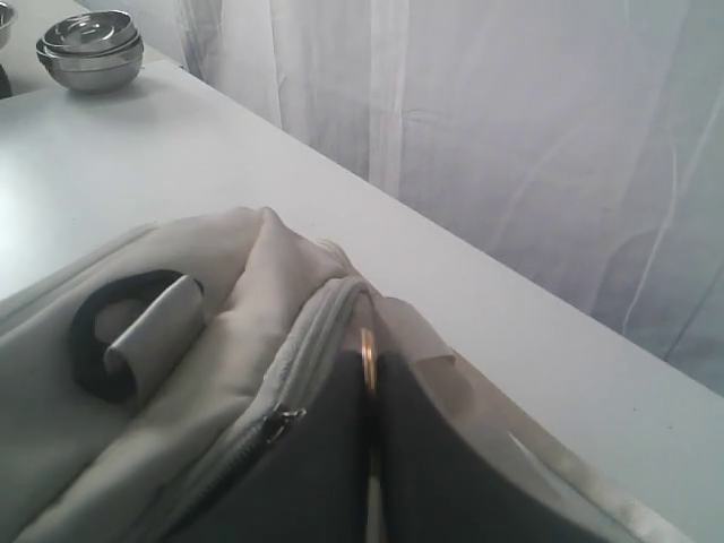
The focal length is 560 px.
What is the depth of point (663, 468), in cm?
37.9
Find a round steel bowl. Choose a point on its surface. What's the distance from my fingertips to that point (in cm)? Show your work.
Where the fingertips would meet: at (368, 404), depth ~ 12.0 cm
Round steel bowl: at (94, 33), depth ~ 83.4 cm
Ahead = object depth - fingertip depth = 83.4 - 12.0 = 71.4 cm
Right of the fingertips ~ -39.7 cm
Down from the fingertips ~ -35.2 cm
Total distance = sqrt(ahead**2 + right**2 + down**2) = sqrt(71.4**2 + (-39.7)**2 + (-35.2)**2) = 89.0 cm
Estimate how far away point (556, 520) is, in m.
0.061
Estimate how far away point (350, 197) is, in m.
0.640
